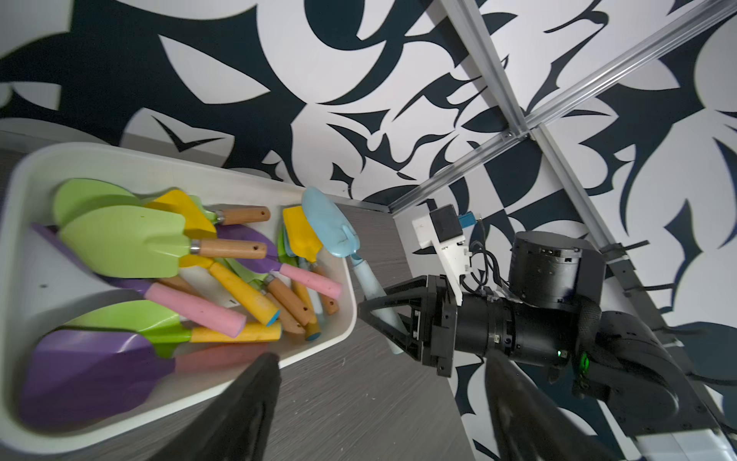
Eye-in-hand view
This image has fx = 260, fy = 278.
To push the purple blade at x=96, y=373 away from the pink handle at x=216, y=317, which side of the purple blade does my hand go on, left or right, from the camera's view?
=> Right
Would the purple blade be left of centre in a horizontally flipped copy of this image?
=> No
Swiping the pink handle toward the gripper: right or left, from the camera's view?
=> Right
